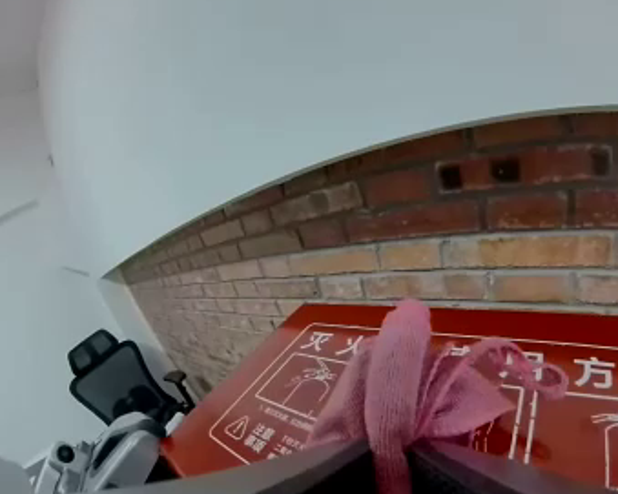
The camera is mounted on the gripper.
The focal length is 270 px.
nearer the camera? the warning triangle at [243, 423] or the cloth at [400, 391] The cloth.
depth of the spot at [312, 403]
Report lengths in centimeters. About 15.4 centimeters.
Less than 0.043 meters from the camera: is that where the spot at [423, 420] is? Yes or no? No.
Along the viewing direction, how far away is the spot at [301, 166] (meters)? About 0.343 meters.
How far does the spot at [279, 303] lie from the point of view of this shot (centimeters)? About 74.6 centimeters.
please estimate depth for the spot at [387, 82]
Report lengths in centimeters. About 24.2 centimeters.
